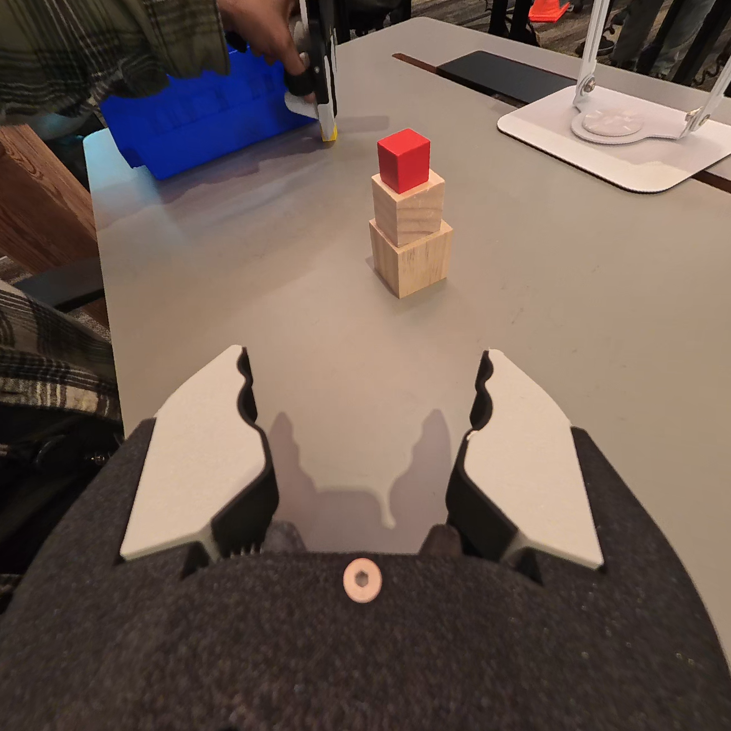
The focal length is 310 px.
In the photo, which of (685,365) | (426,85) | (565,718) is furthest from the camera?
(426,85)

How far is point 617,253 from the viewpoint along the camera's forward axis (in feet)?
0.912

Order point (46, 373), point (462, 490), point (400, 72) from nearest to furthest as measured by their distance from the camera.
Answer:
point (462, 490) → point (46, 373) → point (400, 72)

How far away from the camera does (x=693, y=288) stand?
249 mm

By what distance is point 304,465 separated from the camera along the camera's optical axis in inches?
8.42

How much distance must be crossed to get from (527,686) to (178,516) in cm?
6.3

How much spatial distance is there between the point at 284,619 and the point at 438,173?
43.9 cm

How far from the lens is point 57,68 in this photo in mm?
272

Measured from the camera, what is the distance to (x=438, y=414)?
0.221 metres

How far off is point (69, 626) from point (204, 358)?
0.251 metres

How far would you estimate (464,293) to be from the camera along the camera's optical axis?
0.276 m

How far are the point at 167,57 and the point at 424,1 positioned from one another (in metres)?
4.942

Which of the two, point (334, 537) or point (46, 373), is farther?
point (46, 373)

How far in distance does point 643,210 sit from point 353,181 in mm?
310

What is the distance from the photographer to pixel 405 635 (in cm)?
4.3

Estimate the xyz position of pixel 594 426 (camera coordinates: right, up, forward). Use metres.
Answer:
(0.151, -0.040, 0.204)

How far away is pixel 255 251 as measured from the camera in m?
0.342

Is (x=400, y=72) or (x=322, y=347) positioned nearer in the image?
(x=322, y=347)

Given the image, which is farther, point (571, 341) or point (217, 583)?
point (571, 341)

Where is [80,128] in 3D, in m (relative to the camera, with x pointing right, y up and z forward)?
(-1.587, 1.317, 1.724)

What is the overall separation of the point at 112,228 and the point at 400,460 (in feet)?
1.543

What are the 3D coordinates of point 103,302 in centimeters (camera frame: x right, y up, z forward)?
(-68.8, 16.3, 81.1)

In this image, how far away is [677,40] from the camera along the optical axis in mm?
1644
